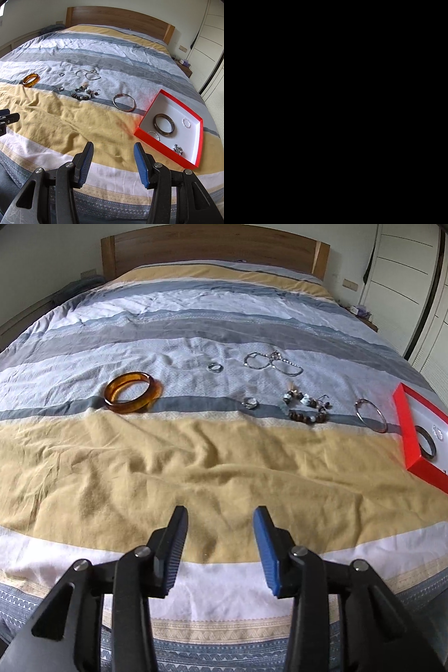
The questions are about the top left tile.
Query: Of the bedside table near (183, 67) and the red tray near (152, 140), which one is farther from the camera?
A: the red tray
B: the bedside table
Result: B
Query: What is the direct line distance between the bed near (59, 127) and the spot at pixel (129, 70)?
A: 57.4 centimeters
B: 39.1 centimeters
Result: B
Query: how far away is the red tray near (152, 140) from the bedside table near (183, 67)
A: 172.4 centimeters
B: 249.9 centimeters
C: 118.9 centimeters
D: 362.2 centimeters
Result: A
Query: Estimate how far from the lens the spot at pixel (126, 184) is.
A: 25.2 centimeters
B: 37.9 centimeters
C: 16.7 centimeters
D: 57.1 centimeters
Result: C
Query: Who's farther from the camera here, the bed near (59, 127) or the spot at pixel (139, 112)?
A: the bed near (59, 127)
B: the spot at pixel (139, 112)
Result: B
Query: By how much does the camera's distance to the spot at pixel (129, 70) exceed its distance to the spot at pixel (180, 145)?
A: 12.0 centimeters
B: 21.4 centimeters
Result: B
